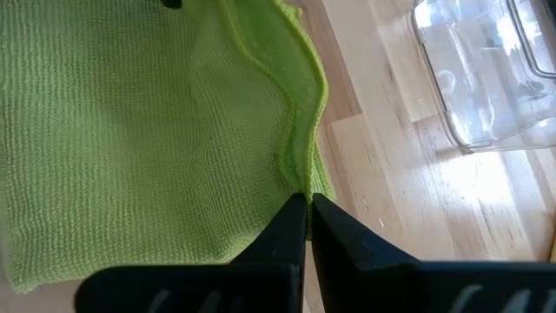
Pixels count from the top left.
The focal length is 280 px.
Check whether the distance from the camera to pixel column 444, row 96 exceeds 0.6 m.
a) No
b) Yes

a)

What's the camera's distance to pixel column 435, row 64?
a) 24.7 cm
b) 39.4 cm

a)

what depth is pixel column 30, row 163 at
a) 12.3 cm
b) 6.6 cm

a)

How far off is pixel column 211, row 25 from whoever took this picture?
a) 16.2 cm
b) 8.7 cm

a)

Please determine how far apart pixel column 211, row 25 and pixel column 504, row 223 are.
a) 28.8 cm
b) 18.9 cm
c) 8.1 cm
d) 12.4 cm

a)

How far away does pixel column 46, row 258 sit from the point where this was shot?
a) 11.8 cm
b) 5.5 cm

a)

